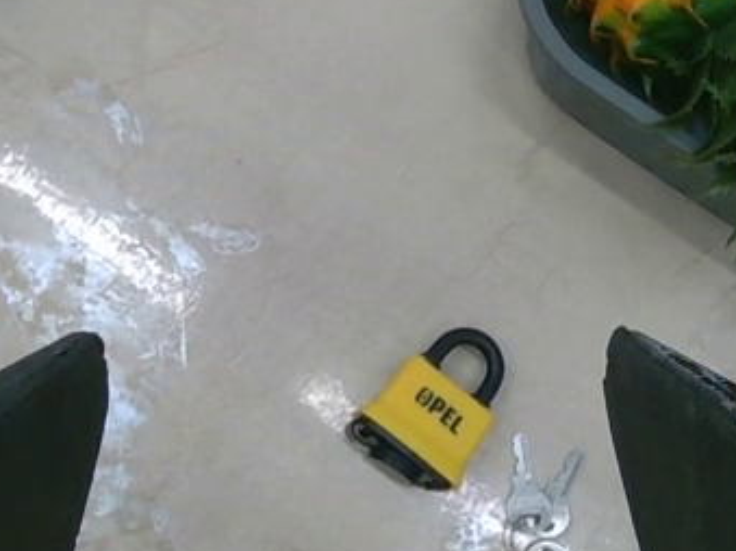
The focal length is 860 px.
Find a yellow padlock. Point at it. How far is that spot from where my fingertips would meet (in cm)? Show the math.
Where the fingertips would meet: at (354, 350), depth ≈ 14.9 cm
Yellow padlock: at (430, 413), depth ≈ 33.8 cm
Ahead = object depth − fingertip depth = 33.8 − 14.9 = 18.9 cm
Right of the fingertips ≈ 2.8 cm
Down from the fingertips ≈ 4.8 cm
Distance = √(ahead² + right² + down²) = √(18.9² + 2.8² + 4.8²) = 19.7 cm
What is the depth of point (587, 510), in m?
0.357
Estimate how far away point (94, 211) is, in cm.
38.3
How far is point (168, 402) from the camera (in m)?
0.361
